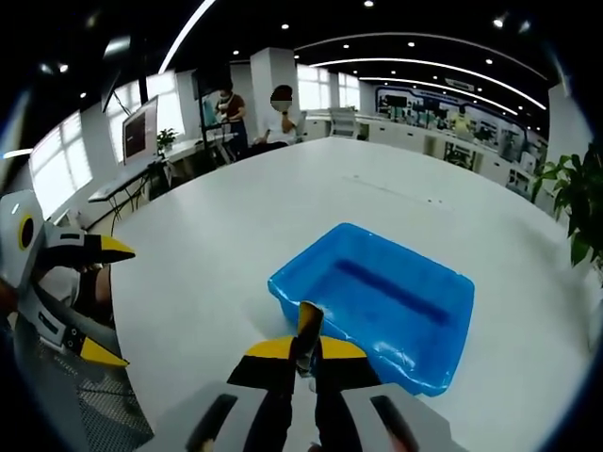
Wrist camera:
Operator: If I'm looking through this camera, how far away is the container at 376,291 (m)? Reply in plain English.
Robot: 0.21 metres from the camera.
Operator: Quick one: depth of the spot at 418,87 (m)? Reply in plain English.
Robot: The depth is 3.64 metres.
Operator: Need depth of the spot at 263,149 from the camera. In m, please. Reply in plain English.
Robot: 1.88 metres or so.
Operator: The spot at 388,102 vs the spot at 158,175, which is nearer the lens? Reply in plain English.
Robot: It's the spot at 158,175.
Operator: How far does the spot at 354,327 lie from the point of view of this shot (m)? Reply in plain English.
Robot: It's roughly 0.18 metres from the lens.
